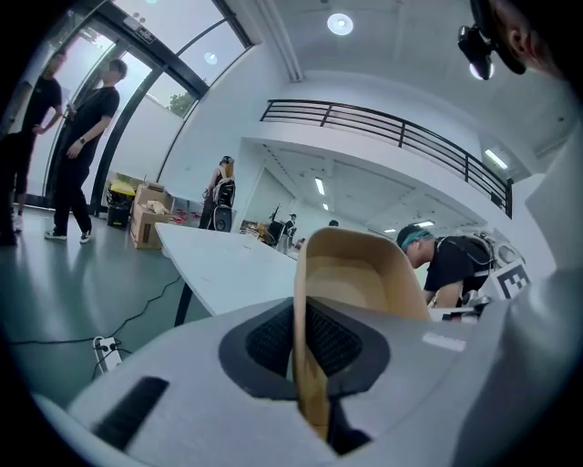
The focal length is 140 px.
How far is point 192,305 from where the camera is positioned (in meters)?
1.210

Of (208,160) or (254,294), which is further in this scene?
(208,160)

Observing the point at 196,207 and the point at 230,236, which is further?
the point at 196,207

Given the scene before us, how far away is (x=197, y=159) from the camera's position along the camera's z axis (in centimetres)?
216.1

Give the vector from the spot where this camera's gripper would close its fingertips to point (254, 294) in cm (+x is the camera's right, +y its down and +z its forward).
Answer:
(-12.6, 13.3, 27.6)

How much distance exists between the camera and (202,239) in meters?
0.592

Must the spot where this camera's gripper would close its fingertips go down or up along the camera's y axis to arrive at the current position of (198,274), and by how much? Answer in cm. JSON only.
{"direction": "down", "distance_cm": 6.6}

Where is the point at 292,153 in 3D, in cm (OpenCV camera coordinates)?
(-2.1, -205.4, 329.5)

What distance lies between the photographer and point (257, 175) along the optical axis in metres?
3.821

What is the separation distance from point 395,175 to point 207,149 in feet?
11.566

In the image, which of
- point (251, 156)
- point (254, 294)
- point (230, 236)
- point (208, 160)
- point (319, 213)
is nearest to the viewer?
point (254, 294)

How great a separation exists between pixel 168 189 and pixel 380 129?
13.449ft

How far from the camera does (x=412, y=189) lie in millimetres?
2338

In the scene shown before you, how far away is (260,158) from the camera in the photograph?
3.646 meters

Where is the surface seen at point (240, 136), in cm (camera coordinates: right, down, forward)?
(-125.4, -225.2, 271.8)

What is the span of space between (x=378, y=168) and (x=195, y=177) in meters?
3.384

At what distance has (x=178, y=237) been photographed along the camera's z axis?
47.5cm

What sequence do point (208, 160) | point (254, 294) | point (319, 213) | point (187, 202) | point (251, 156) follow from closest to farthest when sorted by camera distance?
point (254, 294), point (187, 202), point (208, 160), point (251, 156), point (319, 213)

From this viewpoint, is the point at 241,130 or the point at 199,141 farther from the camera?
the point at 241,130

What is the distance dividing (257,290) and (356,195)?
14.919 ft

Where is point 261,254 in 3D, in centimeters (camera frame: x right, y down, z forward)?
(-18.5, 12.6, 78.6)

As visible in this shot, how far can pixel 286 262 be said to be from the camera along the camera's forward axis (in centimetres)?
82.6

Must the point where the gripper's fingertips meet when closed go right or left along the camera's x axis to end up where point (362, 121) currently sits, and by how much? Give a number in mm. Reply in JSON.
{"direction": "right", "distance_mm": 1343}

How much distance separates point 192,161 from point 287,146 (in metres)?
1.908

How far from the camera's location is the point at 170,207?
5.470 ft

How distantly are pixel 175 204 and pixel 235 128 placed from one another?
2115mm

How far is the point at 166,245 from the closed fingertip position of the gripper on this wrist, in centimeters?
52.1
